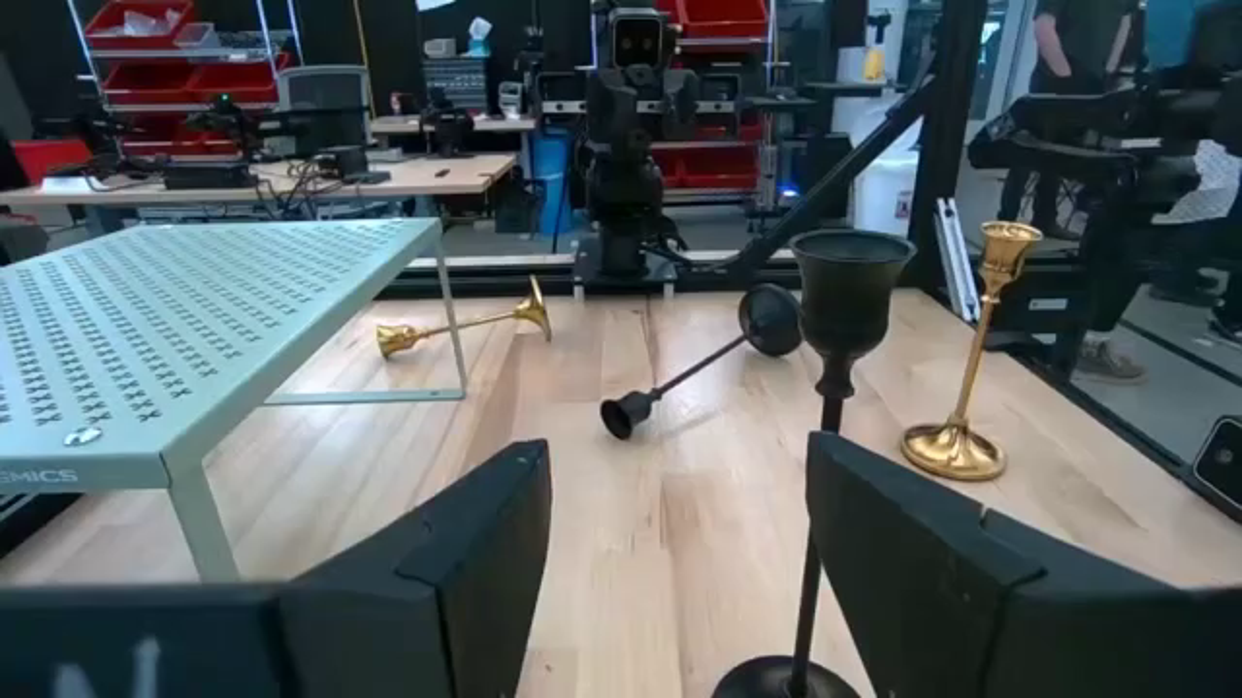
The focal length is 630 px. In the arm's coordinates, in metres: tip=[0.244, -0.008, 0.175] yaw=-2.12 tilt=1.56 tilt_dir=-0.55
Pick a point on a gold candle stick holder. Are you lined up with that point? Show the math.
Gold candle stick holder: at (946, 448)
Where the gripper would land, going straight down: below the picture
Error right in the picture ≈ 0.203 m
Error up in the picture ≈ 0.279 m
Picture right, in the arm's axes = (cos(yaw), sin(yaw)) = (cos(-2.12), sin(-2.12)) = (-0.522, -0.853)
Picture up, in the arm's axes = (-sin(yaw), cos(yaw)) = (0.853, -0.522)
Move = error right · picture right + error up · picture up = 0.203 · (-0.522, -0.853) + 0.279 · (0.853, -0.522) = (0.132, -0.319) m
Goal = tip + move = (0.244, -0.008) + (0.132, -0.319) = (0.376, -0.327) m
Distance to move = √(0.132² + (-0.319)²) = 0.345 m
Lined up (within 0.02 m)? 0.345 ≥ 0.02, so no
